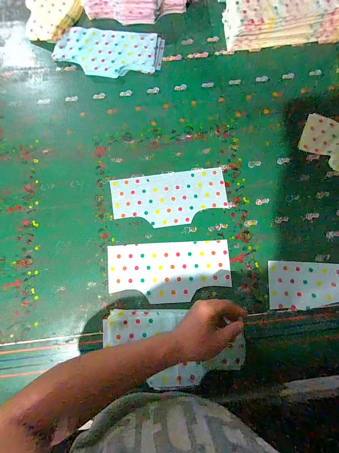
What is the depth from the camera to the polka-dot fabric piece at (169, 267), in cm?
46.9
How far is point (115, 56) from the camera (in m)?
0.567
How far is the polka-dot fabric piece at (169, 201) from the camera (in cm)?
50.3
